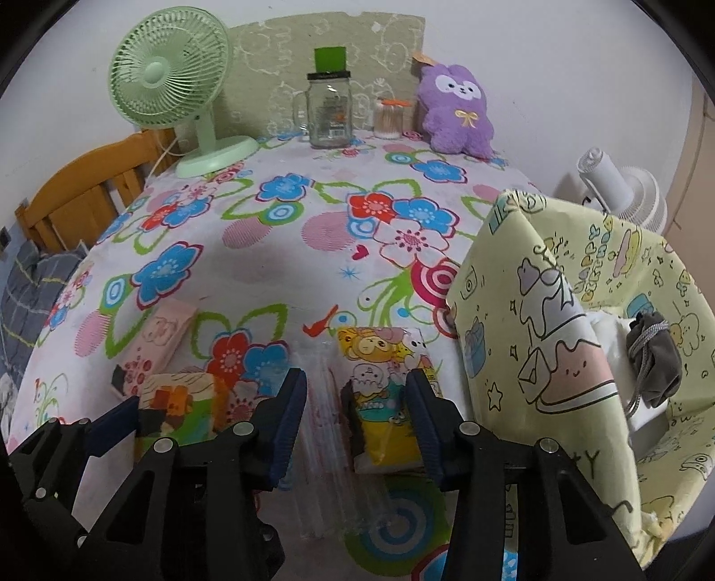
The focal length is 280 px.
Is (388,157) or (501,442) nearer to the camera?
(501,442)

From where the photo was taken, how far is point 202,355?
0.167 m

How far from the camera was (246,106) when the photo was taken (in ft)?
1.448

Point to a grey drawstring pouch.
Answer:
(653, 357)

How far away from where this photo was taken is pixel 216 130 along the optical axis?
0.472 m

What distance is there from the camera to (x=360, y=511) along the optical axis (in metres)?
0.100

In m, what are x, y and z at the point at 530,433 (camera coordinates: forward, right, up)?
(0.076, 0.063, -0.045)

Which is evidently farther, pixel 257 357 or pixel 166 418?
pixel 257 357

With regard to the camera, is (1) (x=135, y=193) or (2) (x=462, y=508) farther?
(1) (x=135, y=193)

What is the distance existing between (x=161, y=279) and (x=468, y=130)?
1.634 feet

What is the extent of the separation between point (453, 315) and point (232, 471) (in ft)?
0.488

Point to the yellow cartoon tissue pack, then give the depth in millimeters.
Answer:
(384, 393), 115 millimeters

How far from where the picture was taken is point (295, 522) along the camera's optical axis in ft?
0.344

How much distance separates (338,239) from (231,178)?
0.245m

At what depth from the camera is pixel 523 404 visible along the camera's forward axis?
0.277ft

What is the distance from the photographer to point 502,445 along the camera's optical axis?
67 mm

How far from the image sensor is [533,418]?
7.6 centimetres

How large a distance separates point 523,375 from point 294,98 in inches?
24.09

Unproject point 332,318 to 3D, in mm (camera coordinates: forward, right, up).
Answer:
(187, -15, -8)
